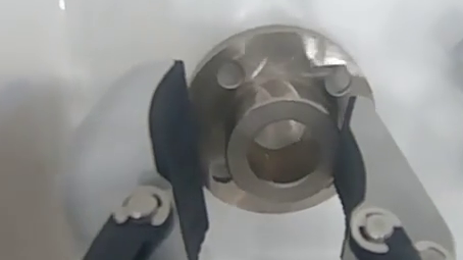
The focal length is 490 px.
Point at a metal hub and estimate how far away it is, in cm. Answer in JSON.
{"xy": [269, 92], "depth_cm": 13.0}
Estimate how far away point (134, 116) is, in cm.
11.6
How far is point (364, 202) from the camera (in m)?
0.101
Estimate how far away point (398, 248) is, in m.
0.088
